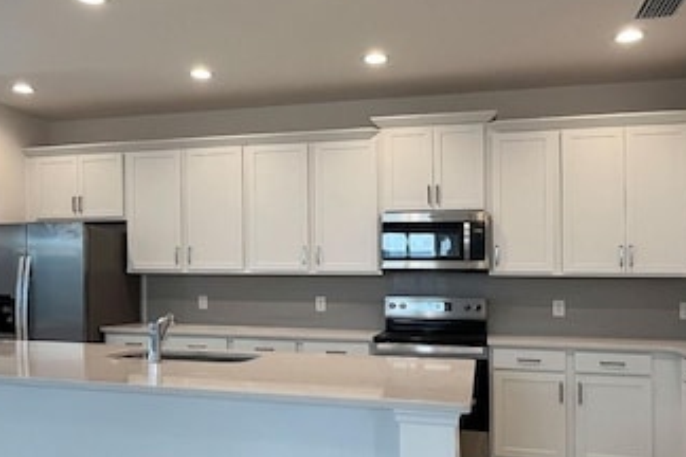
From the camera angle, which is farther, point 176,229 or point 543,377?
point 176,229

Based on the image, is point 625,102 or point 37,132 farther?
point 37,132

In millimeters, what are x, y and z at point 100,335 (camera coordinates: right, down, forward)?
(-1940, 870, 4698)

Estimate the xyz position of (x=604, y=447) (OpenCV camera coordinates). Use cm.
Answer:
(168, 141, 369)

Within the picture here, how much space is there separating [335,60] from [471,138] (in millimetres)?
1107

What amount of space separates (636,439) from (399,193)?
2.28 metres

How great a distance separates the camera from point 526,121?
425 centimetres

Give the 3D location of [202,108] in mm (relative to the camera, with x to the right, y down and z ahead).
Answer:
(-1224, -1015, 5299)

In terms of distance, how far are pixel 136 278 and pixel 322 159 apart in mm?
2030

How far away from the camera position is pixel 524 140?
4.28 m

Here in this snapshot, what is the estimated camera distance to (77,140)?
568 cm

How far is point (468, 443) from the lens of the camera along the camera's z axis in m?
3.90

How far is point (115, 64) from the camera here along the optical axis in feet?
13.8

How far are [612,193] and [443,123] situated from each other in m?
1.26

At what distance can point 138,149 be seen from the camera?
5065 mm

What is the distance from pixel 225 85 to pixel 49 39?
1.26 meters

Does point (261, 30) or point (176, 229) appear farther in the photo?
point (176, 229)

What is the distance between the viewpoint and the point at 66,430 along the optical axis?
2.58 m

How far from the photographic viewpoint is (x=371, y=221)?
450 cm

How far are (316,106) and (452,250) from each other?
1751 millimetres

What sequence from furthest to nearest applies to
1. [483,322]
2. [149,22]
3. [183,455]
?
[483,322]
[149,22]
[183,455]

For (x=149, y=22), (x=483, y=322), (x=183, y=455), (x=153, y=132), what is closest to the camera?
(x=183, y=455)

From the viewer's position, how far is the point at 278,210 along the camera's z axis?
4727 millimetres
